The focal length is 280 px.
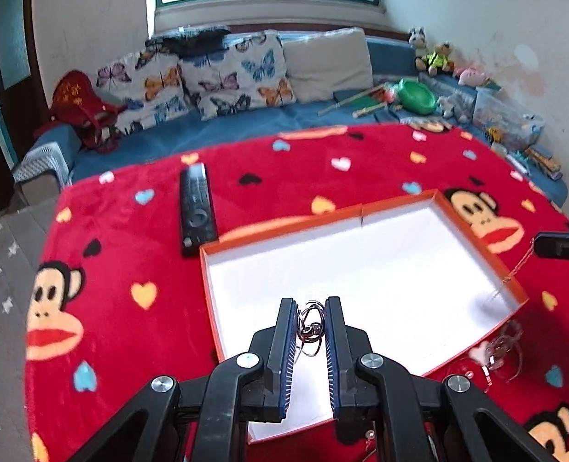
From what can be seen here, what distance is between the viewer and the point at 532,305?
24.0cm

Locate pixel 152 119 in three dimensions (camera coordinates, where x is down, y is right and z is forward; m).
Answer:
(-0.581, -0.710, 1.299)

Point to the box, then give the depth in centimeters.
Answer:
(389, 280), 27.8 centimeters

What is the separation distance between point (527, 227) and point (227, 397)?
1.612ft

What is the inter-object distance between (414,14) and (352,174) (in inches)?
95.76

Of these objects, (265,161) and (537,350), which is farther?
(265,161)

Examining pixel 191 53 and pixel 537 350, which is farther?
pixel 191 53

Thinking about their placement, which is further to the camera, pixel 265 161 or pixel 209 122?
pixel 209 122

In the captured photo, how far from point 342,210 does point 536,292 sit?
28.5 centimetres

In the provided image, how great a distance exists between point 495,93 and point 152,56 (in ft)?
6.745

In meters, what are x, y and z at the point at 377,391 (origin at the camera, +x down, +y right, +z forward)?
(0.046, 0.025, 0.068)

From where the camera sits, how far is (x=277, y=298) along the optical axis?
0.269 metres

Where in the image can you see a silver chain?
(310,328)

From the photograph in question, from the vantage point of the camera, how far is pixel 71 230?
1.079 feet

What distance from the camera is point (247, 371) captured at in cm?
7.4

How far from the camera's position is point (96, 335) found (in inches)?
9.03

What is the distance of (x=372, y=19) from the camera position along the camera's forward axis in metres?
2.019

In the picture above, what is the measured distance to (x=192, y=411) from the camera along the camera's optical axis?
2.57 inches

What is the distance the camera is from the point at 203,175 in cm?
39.1
